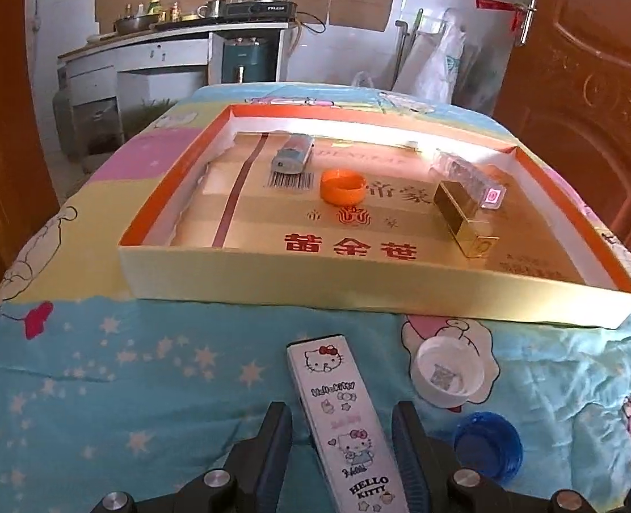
[request] Give me the depth of the white cap at x=447, y=372. In inches, please. No need to be exact.
[reply] Close to 5 inches.
[request] Give me the depth of the Hello Kitty case at x=344, y=436. In inches, please. No need to be exact.
[reply] Close to 4 inches.
[request] Give me the depth of the shallow box at x=377, y=288. In inches, please. No need to be exact.
[reply] Close to 6 inches.
[request] Give me the depth of point x=203, y=400. In inches, please. No need to be exact.
[reply] Close to 5 inches.
